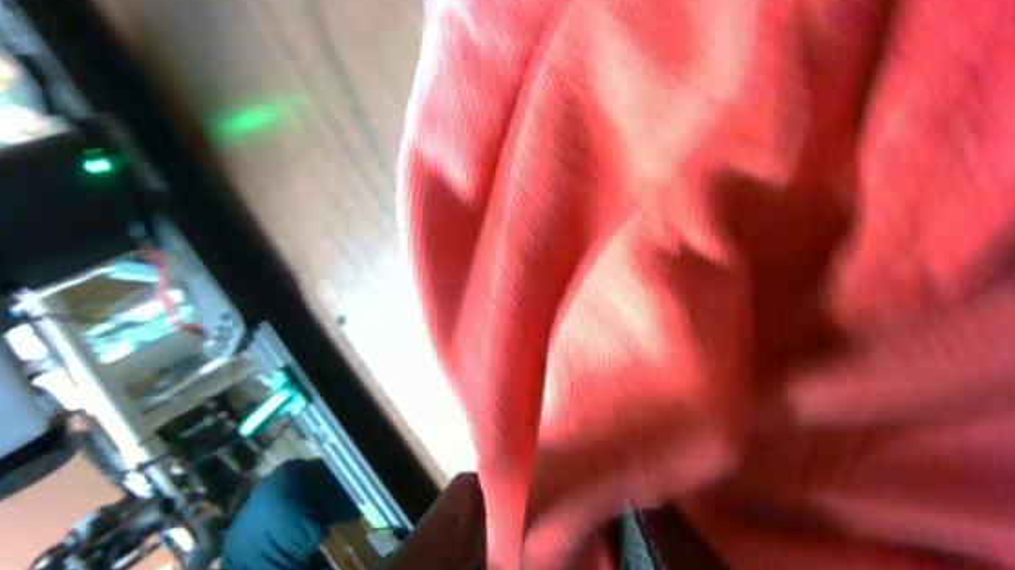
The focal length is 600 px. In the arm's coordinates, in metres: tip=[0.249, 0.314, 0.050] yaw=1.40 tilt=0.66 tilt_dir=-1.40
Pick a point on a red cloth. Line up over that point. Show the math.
Red cloth: at (767, 181)
Spot straight below the gripper: (554, 507)
Offset right in the image ≈ 0.010 m
Offset up in the image ≈ 0.043 m
Image right, in the arm's axes = (cos(yaw), sin(yaw)) = (cos(1.40), sin(1.40)) = (0.170, 0.985)
Image up, in the arm's axes = (-sin(yaw), cos(yaw)) = (-0.985, 0.170)
Move = offset right × image right + offset up × image up = 0.010 × (0.170, 0.985) + 0.043 × (-0.985, 0.170) = (-0.041, 0.017) m
Goal = tip + move = (0.249, 0.314) + (-0.041, 0.017) = (0.208, 0.331) m
Length of the move = √((-0.041)² + 0.017²) = 0.044 m
Lined up already (within 0.02 m)? 0.044 ≥ 0.02, so no
